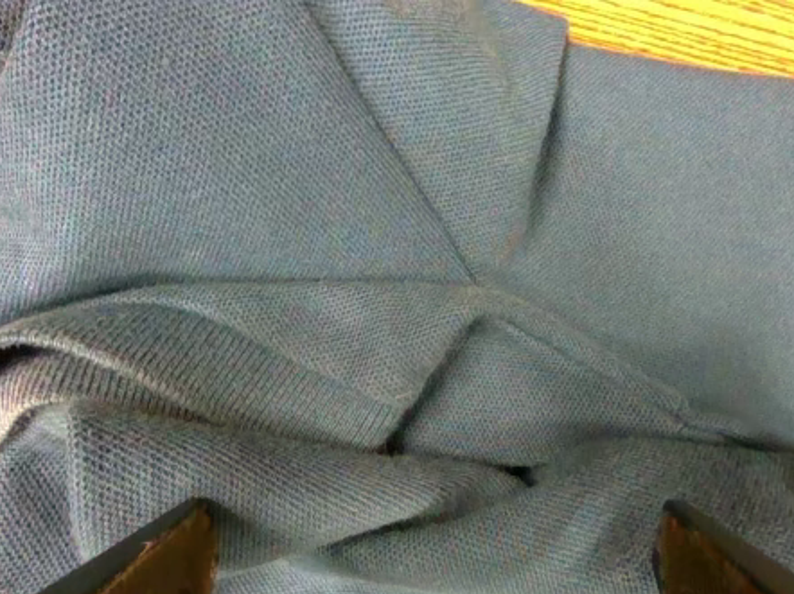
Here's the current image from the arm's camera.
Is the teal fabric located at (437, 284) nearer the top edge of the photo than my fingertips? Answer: Yes.
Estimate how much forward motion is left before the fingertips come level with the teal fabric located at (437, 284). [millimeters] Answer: Approximately 49mm.
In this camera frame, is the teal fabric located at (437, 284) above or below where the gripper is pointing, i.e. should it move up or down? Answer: Up.
